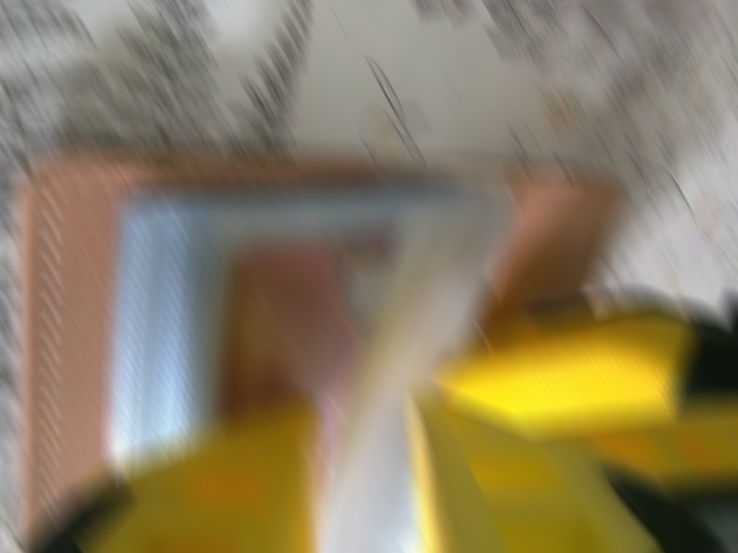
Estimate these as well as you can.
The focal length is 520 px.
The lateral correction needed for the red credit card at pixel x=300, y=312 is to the left.
